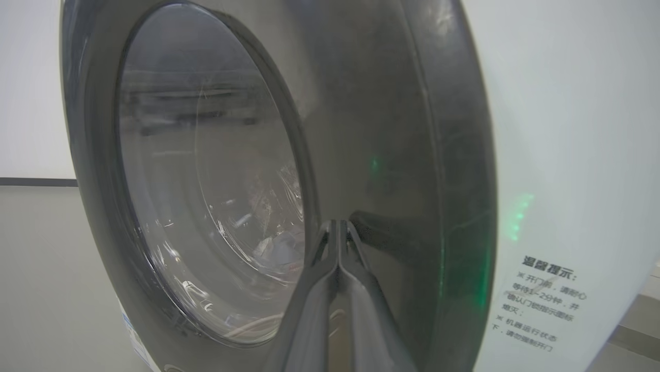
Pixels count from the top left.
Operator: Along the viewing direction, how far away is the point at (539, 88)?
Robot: about 8.7 cm
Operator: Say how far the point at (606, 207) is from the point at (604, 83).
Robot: about 4.2 cm
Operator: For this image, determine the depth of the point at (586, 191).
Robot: about 8.6 cm
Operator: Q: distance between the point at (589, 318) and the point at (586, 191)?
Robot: about 5.0 cm
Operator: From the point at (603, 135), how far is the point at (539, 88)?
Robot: about 2.5 cm
